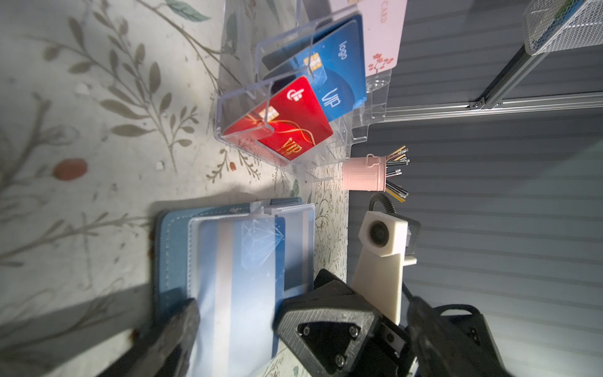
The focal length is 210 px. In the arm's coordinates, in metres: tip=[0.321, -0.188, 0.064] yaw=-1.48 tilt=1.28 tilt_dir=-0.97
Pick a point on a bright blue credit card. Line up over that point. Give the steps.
Bright blue credit card: pixel (241, 267)
Going straight down, the gripper lands at: (224, 298)
Error right in the image ≈ 0.010 m
Error up in the image ≈ 0.012 m
Image right, in the arm's axes = (cos(yaw), sin(yaw)) = (cos(-1.48), sin(-1.48)) = (0.091, -0.996)
Image up, in the arm's axes = (-sin(yaw), cos(yaw)) = (0.996, 0.091)
Move = error right · image right + error up · image up = 0.010 · (0.091, -0.996) + 0.012 · (0.996, 0.091) = (0.013, -0.009) m
Goal = tip + move = (0.321, -0.188) + (0.013, -0.009) = (0.334, -0.197) m
Length of the move = √(0.013² + (-0.009)²) = 0.016 m
Lined up before the move (within 0.02 m)? 0.016 < 0.02, so yes
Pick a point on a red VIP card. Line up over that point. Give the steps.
Red VIP card: pixel (286, 120)
Going straight down, the gripper lands at: (224, 298)
Error right in the image ≈ 0.034 m
Error up in the image ≈ 0.092 m
Image right, in the arm's axes = (cos(yaw), sin(yaw)) = (cos(-1.48), sin(-1.48)) = (0.091, -0.996)
Image up, in the arm's axes = (-sin(yaw), cos(yaw)) = (0.996, 0.091)
Move = error right · image right + error up · image up = 0.034 · (0.091, -0.996) + 0.092 · (0.996, 0.091) = (0.095, -0.025) m
Goal = tip + move = (0.321, -0.188) + (0.095, -0.025) = (0.416, -0.213) m
Length of the move = √(0.095² + (-0.025)²) = 0.098 m
Lined up before the move (within 0.02 m)? 0.098 ≥ 0.02, so no
